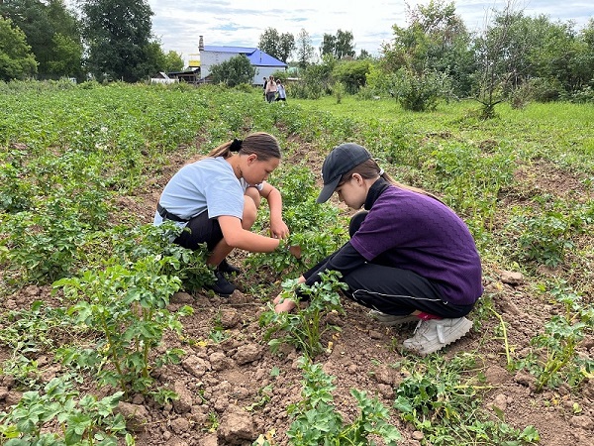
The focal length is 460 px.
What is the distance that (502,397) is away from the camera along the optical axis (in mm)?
2320

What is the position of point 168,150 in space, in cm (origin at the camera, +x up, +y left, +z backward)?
(138, 244, -874)

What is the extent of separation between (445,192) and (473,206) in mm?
736

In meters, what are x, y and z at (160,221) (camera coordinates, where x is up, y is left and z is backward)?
(0.01, 0.98, -3.31)

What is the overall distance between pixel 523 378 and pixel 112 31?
63.0m

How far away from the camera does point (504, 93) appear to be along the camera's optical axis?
15422 mm

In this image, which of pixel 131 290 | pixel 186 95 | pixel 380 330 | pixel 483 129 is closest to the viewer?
pixel 131 290

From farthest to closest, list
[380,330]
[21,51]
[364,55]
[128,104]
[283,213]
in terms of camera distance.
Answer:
1. [364,55]
2. [21,51]
3. [128,104]
4. [283,213]
5. [380,330]

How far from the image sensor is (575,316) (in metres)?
2.90

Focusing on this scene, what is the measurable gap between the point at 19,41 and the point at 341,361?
49949 millimetres

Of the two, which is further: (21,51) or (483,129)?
(21,51)

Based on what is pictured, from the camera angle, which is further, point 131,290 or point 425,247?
point 425,247

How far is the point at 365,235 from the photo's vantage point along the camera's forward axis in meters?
2.48

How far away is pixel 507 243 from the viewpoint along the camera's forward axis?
423 centimetres

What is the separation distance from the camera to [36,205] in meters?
4.46

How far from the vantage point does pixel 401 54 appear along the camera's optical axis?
2523 centimetres

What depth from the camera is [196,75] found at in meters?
68.9

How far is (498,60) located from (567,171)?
9.20 metres

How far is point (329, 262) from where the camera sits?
260cm

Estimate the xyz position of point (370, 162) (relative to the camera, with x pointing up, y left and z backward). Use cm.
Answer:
(35, -42, -264)

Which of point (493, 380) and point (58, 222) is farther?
point (58, 222)

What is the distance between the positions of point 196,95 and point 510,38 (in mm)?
15229

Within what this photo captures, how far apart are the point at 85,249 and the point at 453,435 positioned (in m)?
3.11
